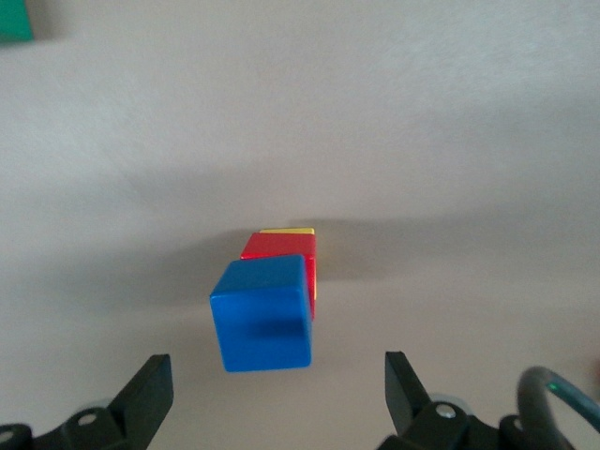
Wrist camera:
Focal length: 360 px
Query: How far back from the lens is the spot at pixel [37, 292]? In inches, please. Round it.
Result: about 14 inches
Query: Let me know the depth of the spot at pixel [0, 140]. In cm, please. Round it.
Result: about 31 centimetres
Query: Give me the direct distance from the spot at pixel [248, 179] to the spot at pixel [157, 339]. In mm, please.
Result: about 192 millimetres
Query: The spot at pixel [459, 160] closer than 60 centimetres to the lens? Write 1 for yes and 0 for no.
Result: 1
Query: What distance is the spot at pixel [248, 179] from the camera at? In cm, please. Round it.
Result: about 32 centimetres
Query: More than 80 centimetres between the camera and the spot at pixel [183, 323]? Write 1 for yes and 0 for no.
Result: 0
